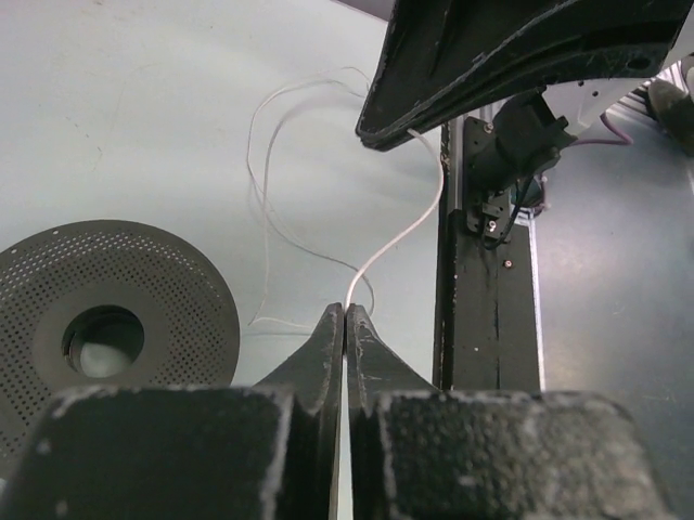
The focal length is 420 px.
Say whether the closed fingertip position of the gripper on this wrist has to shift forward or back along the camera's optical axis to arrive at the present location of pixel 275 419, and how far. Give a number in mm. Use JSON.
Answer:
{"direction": "back", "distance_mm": 114}

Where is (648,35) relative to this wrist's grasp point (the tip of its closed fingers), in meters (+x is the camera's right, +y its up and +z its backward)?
(0.117, 0.106, -0.012)

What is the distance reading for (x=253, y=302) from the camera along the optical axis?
43.1 cm

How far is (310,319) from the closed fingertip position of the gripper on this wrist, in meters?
0.302

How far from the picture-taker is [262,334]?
42.3 cm

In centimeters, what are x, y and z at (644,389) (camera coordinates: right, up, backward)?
(39.8, -17.1, -56.7)

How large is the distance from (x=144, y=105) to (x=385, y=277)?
335mm

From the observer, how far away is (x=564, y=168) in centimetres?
68.3

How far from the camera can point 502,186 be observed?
1.860 ft

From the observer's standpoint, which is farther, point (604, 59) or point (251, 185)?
point (251, 185)

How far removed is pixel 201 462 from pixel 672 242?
0.881 meters

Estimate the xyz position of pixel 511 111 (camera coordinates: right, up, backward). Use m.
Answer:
(0.188, 0.179, -0.494)

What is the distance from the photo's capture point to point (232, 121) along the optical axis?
19.87 inches

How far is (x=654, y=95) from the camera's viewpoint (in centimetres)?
83.5

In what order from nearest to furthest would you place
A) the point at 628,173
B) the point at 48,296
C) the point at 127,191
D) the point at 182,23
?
the point at 48,296 < the point at 127,191 < the point at 182,23 < the point at 628,173

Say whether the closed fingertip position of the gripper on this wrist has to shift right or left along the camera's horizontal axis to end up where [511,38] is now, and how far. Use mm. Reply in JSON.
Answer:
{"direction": "right", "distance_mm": 61}

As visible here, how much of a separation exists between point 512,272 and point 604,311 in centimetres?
16.0

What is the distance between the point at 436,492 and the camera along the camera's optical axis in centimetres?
3.0

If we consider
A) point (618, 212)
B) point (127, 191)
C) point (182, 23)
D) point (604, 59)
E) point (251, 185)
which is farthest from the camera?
point (618, 212)

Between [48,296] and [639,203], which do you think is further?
[639,203]

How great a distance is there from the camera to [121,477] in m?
0.031

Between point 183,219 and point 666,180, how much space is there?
0.834 meters

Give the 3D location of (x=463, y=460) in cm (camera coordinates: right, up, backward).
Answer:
(0.8, -1.5, -3.1)

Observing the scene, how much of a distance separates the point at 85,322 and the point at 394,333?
297mm

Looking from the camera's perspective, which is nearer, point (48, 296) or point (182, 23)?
point (48, 296)

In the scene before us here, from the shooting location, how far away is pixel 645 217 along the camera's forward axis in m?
0.709

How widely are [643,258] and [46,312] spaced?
2.561 ft
